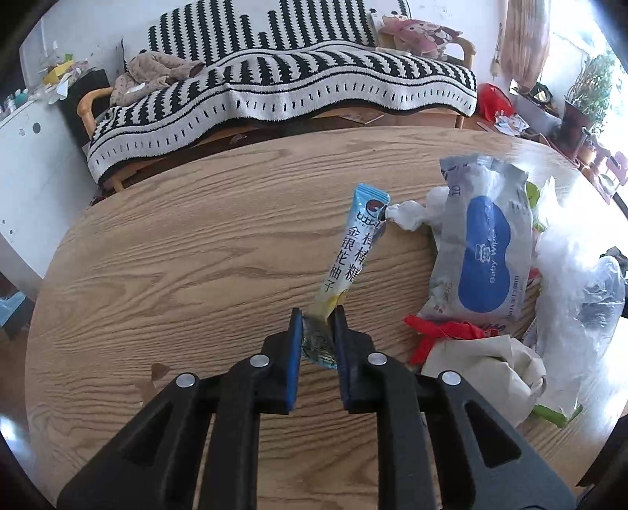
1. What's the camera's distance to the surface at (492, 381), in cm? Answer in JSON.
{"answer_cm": 7.8}
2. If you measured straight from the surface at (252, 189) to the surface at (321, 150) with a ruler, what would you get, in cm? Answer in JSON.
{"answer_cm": 10.3}
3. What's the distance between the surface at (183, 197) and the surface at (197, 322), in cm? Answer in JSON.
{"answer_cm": 16.0}
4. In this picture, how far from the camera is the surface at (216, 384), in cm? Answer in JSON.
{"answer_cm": 6.9}
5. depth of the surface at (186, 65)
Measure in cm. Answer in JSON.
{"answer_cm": 63.5}
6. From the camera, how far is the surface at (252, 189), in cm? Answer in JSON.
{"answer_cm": 24.2}
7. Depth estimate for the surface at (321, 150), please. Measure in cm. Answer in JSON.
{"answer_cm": 28.0}
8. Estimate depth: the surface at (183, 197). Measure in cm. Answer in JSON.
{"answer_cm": 24.7}
